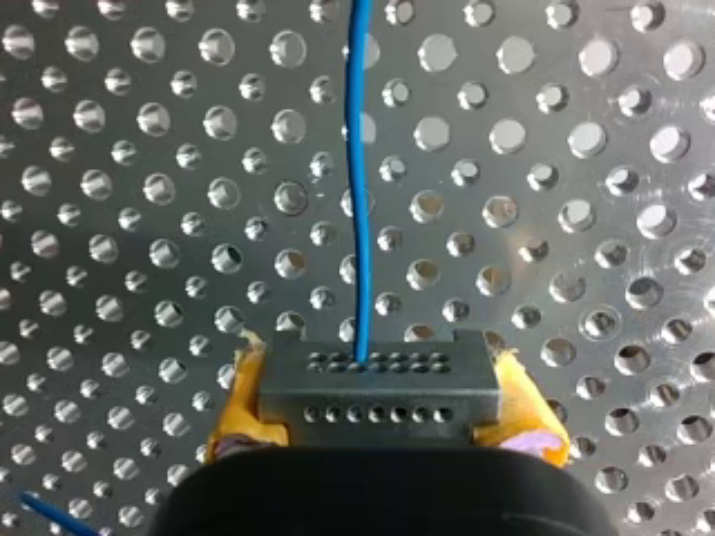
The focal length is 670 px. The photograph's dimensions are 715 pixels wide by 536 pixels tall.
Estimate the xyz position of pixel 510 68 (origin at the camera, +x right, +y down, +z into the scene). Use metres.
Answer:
(0.039, -0.051, 0.174)

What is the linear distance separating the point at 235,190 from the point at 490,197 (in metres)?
0.074

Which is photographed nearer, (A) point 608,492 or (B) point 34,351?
(A) point 608,492

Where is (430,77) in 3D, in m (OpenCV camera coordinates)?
(0.019, -0.050, 0.178)

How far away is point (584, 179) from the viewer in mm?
178

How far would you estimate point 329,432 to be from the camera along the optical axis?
0.415 ft

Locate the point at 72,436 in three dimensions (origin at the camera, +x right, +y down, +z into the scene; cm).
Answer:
(-10.0, 5.9, 23.7)

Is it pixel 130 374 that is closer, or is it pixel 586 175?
pixel 586 175

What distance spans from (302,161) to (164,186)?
0.147 feet

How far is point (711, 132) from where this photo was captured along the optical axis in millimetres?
169

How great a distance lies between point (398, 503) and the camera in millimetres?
83

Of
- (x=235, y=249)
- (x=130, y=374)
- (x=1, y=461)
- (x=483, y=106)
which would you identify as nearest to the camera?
(x=483, y=106)

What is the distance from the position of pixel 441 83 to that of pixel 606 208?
5.5 centimetres

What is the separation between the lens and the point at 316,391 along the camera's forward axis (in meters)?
0.123

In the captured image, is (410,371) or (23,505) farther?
(23,505)

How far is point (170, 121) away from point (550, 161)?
10.7 centimetres

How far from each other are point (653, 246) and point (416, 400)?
9.4cm

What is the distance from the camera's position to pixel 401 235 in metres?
0.193

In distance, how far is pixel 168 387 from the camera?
0.731ft

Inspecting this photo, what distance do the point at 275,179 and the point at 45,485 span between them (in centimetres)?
14.8

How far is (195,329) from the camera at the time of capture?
0.704 ft

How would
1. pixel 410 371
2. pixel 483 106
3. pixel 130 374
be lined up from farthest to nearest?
pixel 130 374
pixel 483 106
pixel 410 371

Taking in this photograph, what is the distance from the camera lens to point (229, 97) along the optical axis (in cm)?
19.0
